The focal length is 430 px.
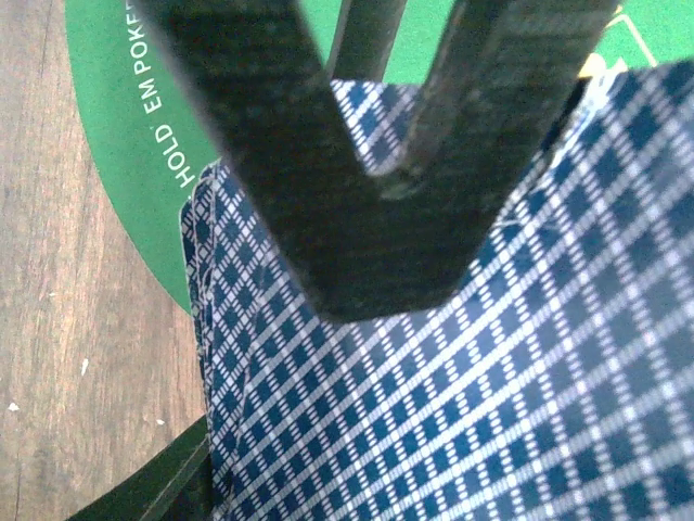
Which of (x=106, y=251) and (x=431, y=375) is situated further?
(x=106, y=251)

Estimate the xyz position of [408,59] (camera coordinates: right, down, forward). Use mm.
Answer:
(28, -100, 206)

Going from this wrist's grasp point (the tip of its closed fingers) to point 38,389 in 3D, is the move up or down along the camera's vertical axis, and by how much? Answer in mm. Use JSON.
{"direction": "down", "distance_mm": 42}

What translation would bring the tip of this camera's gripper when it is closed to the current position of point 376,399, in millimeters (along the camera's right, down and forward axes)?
(3, -18, -42)

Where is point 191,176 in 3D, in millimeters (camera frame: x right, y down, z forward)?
(-88, -48, 232)

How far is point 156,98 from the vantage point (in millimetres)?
239

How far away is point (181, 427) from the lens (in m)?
0.232

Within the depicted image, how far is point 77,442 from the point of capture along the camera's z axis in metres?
0.249

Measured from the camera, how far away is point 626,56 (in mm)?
183

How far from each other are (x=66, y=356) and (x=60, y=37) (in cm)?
19.5

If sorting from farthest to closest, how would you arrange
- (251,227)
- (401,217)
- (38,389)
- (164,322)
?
(38,389), (164,322), (251,227), (401,217)

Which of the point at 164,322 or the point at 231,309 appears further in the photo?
the point at 164,322

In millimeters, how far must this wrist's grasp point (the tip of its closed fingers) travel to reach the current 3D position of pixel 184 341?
166

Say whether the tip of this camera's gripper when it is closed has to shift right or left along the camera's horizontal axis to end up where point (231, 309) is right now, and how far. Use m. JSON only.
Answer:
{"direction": "left", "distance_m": 0.018}

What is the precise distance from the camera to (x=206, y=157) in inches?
9.05

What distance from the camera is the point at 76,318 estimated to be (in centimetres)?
25.1

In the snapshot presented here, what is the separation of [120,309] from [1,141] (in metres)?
0.140

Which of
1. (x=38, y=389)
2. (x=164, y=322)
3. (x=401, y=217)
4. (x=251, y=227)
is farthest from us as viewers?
(x=38, y=389)

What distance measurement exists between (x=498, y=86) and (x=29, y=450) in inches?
13.08

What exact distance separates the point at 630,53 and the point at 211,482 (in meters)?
0.224

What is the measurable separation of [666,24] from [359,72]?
0.175 meters

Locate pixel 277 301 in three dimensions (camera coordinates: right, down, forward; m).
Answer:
(-0.011, 0.005, 0.060)

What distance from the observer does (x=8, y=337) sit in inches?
10.36

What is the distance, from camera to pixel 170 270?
23.4 centimetres

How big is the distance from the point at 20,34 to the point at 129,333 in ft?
0.670

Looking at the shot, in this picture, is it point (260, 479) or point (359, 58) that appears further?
point (359, 58)

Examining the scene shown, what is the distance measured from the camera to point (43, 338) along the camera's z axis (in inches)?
10.10
